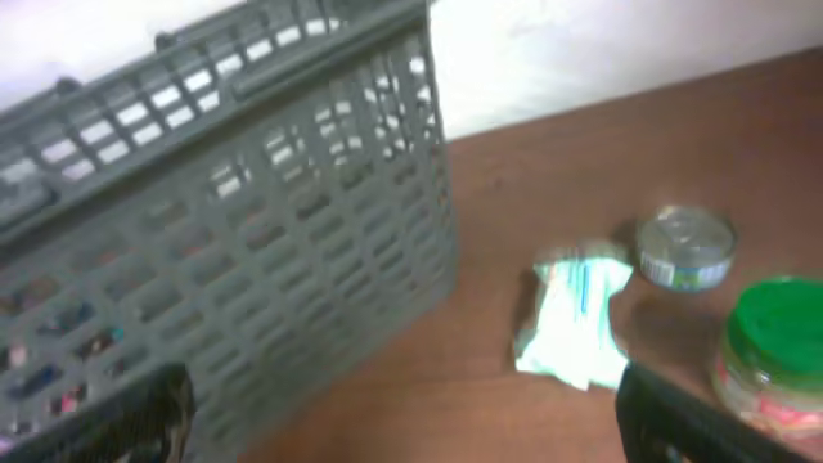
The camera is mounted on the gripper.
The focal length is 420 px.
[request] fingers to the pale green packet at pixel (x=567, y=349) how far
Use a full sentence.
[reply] The separation between the fingertips and the pale green packet at pixel (x=567, y=349) measures 25.2 cm.
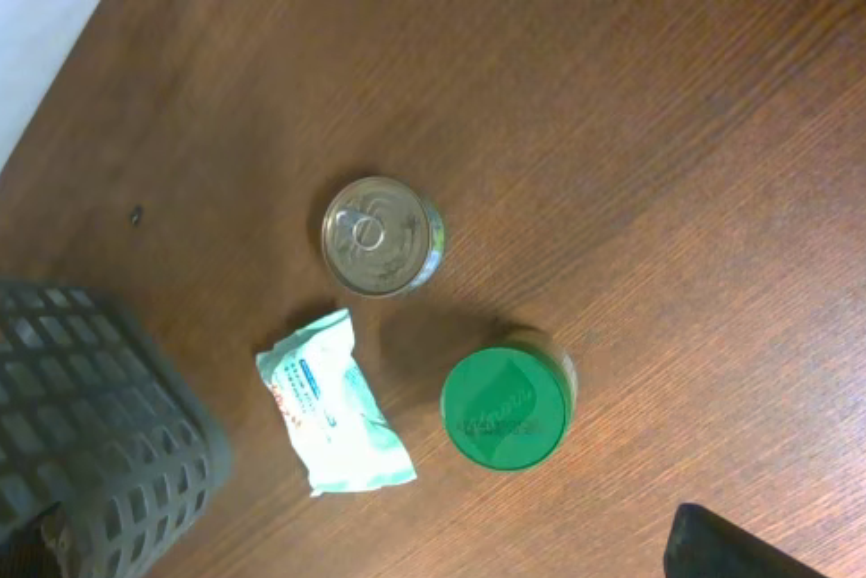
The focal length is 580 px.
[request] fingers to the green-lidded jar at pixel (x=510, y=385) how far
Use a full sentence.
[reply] The separation between the fingertips and the green-lidded jar at pixel (x=510, y=385) measures 21.3 cm.
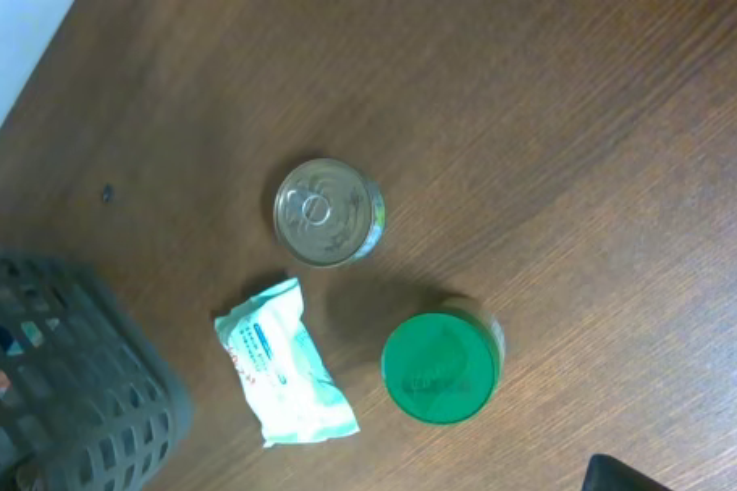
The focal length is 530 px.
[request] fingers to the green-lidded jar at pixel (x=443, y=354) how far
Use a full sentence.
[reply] The separation between the fingertips and the green-lidded jar at pixel (x=443, y=354) measures 21.4 cm.
